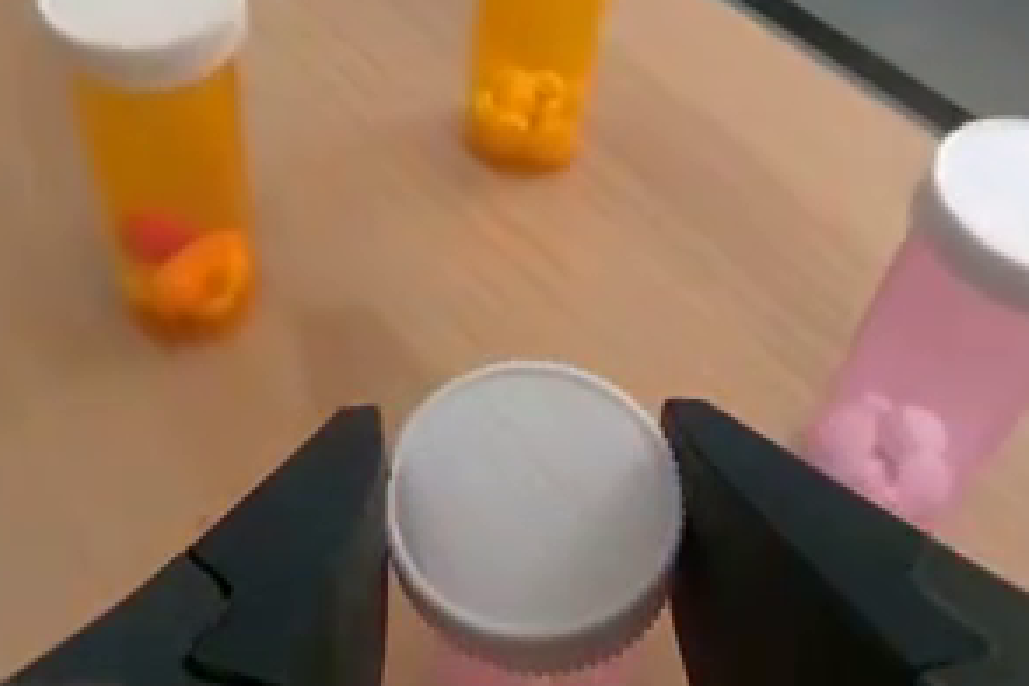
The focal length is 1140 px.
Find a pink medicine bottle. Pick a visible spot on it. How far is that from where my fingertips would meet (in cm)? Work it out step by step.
Where the fingertips would meet: at (535, 449), depth ≈ 10.9 cm
Pink medicine bottle: at (530, 484), depth ≈ 9.0 cm
Forward = object depth - fingertip depth = 9.0 - 10.9 = -1.9 cm
Right of the fingertips ≈ -0.2 cm
Down from the fingertips ≈ 0.0 cm
Straight-line distance = √(forward² + right² + down²) = √((-1.9)² + (-0.2)² + 0.0²) = 1.9 cm
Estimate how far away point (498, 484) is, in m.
0.09
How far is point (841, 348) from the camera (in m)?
0.19
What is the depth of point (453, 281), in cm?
19.6
